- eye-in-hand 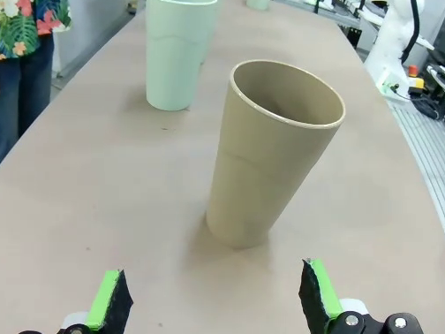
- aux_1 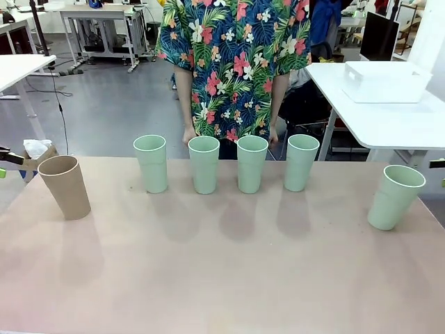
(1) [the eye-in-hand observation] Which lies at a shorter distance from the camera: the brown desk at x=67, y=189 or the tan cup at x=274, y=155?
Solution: the tan cup
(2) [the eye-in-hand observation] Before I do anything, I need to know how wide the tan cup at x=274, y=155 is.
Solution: 2.9 in
